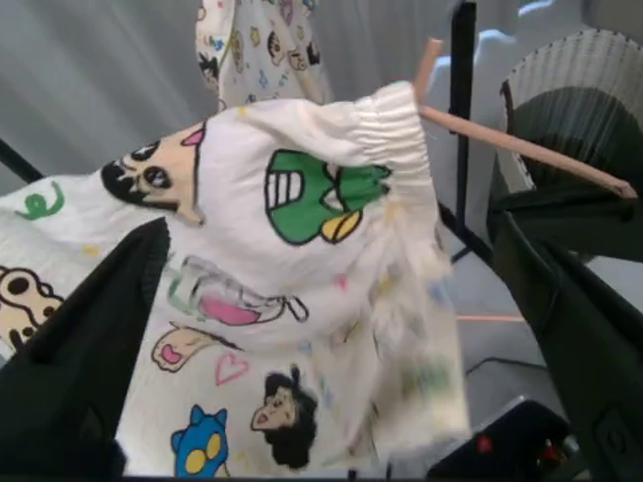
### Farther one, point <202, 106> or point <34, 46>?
point <202, 106>

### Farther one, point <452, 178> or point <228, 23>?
point <452, 178>

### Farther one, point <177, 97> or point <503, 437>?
point <177, 97>

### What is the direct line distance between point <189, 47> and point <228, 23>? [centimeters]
74.1 cm

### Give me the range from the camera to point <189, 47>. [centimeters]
111.3 cm

